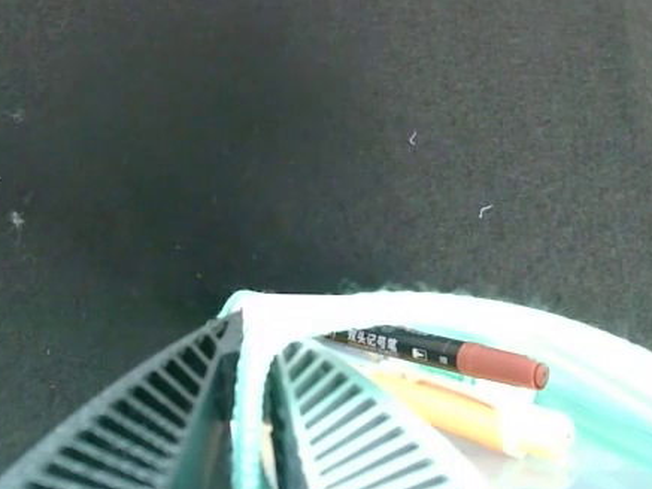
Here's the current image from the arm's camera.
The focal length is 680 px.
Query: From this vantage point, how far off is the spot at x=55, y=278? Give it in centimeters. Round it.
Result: 24 cm
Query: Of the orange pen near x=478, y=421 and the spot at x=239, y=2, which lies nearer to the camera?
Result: The orange pen near x=478, y=421
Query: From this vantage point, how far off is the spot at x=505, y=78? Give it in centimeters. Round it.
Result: 26 cm
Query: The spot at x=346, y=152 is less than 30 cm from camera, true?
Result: Yep
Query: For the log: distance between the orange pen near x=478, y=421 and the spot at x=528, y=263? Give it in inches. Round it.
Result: 5 in
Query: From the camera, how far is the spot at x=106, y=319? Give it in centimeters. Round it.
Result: 24 cm
